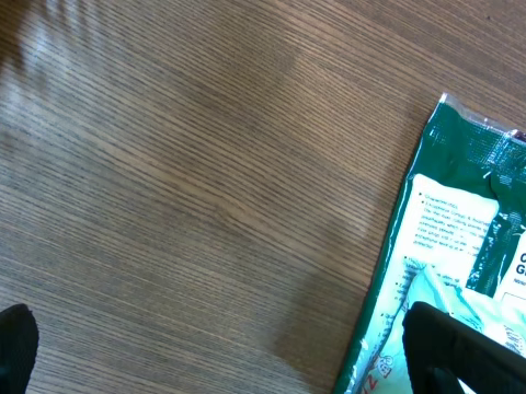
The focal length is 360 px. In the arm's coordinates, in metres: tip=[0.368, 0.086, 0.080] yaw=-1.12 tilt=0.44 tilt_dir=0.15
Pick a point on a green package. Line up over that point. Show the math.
Green package: at (480, 222)
Where the gripper would land: (195, 254)
Gap right in the image: about 0.163 m
Gap up in the image: about 0.017 m
Image right, in the arm's axes = (cos(yaw), sin(yaw)) = (cos(-1.12), sin(-1.12)) = (0.436, -0.900)
Image up, in the arm's axes = (-sin(yaw), cos(yaw)) = (0.900, 0.436)
Move = gap right * image right + gap up * image up = 0.163 * (0.436, -0.900) + 0.017 * (0.900, 0.436) = (0.086, -0.139) m
Goal = tip + move = (0.368, 0.086) + (0.086, -0.139) = (0.454, -0.053) m
Length of the move = sqrt(0.086^2 + (-0.139)^2) = 0.163 m
Lined up to begin with (within 0.02 m)? 0.163 >= 0.02, so no
